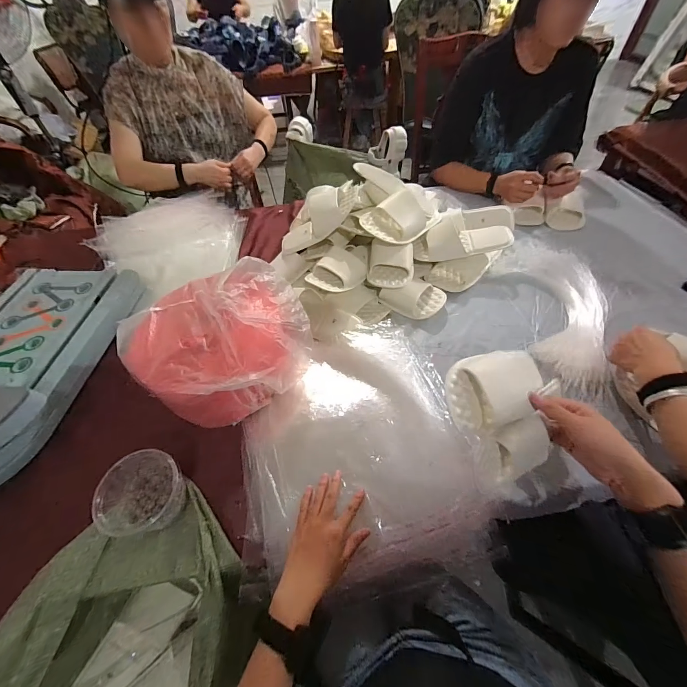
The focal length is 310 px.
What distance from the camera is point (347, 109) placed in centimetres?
208.4

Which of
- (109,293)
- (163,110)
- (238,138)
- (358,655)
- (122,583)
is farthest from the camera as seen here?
(238,138)

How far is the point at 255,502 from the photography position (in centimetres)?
48.6

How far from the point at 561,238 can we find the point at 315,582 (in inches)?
37.23

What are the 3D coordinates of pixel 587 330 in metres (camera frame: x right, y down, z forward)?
(0.494, -0.027, 0.634)

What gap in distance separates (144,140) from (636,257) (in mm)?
1425

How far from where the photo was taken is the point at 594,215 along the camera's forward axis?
0.880 m

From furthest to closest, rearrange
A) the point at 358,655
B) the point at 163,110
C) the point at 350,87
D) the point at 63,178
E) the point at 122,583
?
the point at 350,87
the point at 63,178
the point at 163,110
the point at 122,583
the point at 358,655

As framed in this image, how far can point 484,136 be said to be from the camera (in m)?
0.962

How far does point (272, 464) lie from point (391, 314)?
395 mm

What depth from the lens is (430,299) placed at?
2.329 ft

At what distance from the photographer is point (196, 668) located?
1.360 ft

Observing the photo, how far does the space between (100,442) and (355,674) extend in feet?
1.722

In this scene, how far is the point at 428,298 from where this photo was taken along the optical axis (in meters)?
0.713

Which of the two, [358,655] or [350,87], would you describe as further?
[350,87]

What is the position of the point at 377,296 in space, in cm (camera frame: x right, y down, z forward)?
(7.8, -11.0, 72.8)

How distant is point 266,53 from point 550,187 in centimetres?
218.1

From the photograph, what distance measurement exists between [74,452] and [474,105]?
127.3 cm

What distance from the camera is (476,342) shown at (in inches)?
26.09

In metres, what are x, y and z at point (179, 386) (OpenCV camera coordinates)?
(-0.250, 0.065, 0.477)

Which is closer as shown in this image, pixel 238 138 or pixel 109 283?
pixel 109 283

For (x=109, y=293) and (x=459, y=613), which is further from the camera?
(x=109, y=293)

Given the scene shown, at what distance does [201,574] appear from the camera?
0.437 meters
